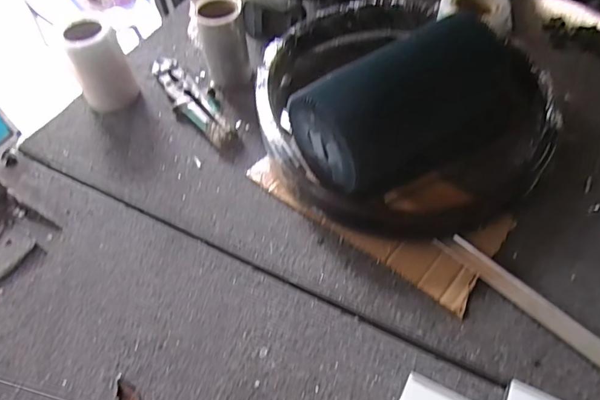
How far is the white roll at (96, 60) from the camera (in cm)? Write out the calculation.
Edges: (79, 19), (119, 110)
Physical span ~ 13.1 cm
Apparent span = sqrt((119 - 79)**2 + (110 - 19)**2) = 99 px
Focal length ~ 460 px
Depth = focal length * physical span / apparent span = 460 * 13.1 / 99 = 60.9 cm
